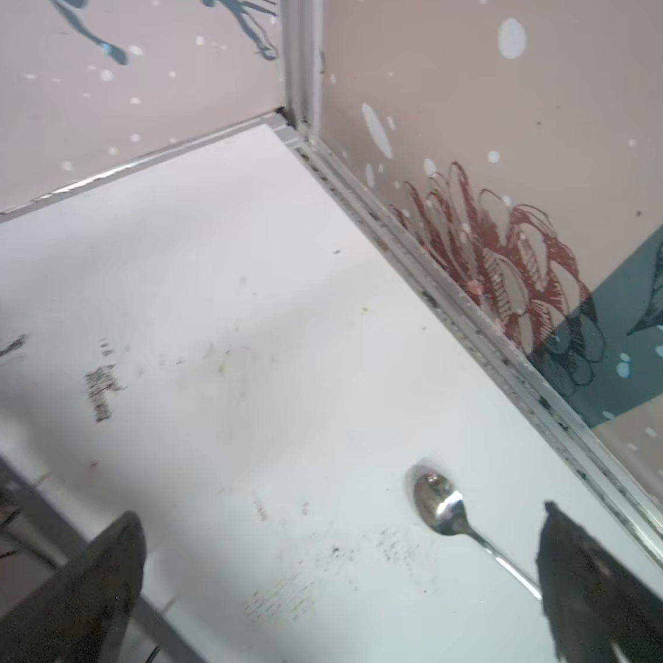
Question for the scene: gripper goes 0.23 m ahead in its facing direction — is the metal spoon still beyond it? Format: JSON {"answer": false}
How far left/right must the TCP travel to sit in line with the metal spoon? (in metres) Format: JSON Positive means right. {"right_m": 0.071}
